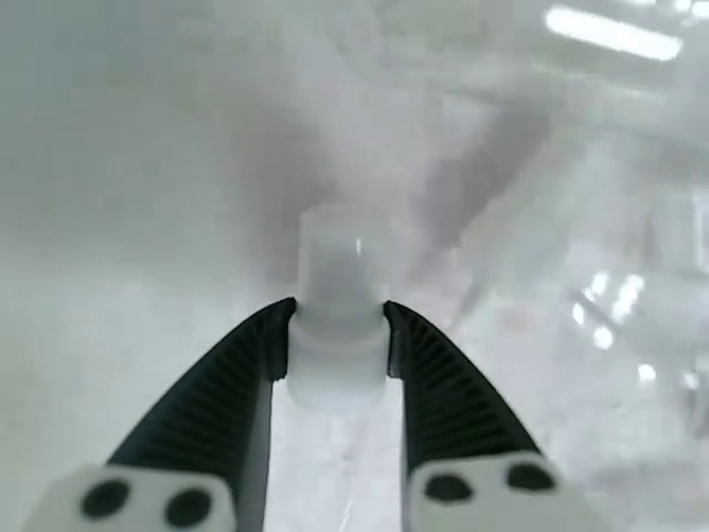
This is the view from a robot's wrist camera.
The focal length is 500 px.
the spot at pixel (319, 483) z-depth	16.8 centimeters
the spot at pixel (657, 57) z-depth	12.8 centimeters
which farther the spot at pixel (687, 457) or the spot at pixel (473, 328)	the spot at pixel (687, 457)
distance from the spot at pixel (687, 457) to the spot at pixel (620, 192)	10.4 centimeters
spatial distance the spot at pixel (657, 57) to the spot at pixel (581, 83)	2.1 centimeters
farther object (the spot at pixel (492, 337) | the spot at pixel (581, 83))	the spot at pixel (492, 337)
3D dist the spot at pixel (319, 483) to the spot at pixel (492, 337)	7.6 centimeters
